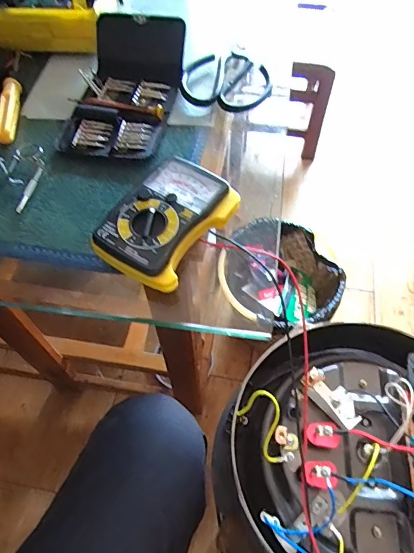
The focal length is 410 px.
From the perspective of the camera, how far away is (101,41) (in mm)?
482

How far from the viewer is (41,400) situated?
95.2 cm

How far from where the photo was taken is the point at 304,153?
4.527ft

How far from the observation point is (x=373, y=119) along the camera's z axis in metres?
1.467

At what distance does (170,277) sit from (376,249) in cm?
106.3

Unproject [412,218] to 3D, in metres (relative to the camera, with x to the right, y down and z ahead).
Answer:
(0.639, -0.179, 1.281)

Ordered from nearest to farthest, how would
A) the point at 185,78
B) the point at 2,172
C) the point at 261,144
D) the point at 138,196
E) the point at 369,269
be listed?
the point at 138,196 → the point at 2,172 → the point at 185,78 → the point at 369,269 → the point at 261,144

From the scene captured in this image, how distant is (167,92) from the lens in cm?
46.5

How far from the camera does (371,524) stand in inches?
14.99

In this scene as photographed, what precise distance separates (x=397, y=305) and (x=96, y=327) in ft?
2.564

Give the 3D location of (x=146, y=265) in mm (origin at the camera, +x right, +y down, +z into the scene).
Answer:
(-46, -8, 317)

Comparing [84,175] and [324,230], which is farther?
[324,230]

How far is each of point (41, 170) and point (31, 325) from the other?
455 millimetres

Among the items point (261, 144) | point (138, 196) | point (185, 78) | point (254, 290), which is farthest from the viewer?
point (261, 144)

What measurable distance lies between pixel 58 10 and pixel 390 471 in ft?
2.013

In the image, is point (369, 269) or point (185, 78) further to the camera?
point (369, 269)

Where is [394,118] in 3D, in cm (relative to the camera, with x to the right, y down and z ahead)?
(67.6, -56.7, 148.4)

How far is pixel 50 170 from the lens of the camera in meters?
0.411

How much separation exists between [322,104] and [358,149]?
0.292 metres

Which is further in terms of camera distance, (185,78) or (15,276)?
(15,276)

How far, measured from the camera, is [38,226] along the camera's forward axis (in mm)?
373

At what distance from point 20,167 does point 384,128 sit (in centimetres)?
138.5

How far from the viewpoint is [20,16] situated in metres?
0.466
